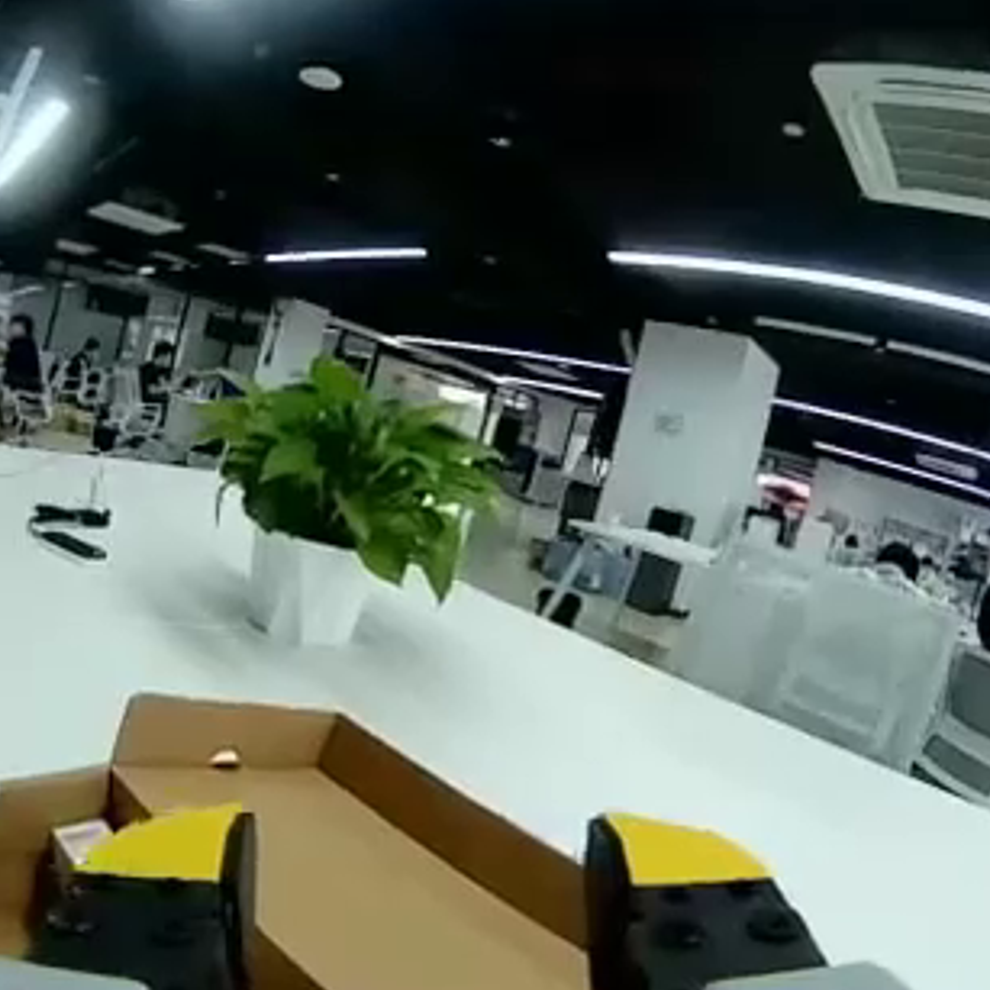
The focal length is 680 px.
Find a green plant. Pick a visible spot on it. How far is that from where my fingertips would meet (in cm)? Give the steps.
Where the fingertips would meet: at (456, 792), depth ~ 12.8 cm
Green plant: at (362, 472), depth ~ 71.9 cm
Forward = object depth - fingertip depth = 71.9 - 12.8 = 59.1 cm
Right of the fingertips ~ -5.1 cm
Down from the fingertips ~ -10.1 cm
Distance = sqrt(forward**2 + right**2 + down**2) = sqrt(59.1**2 + (-5.1)**2 + (-10.1)**2) = 60.2 cm
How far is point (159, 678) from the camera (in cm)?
58.9
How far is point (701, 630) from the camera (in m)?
1.052
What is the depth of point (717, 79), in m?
1.991
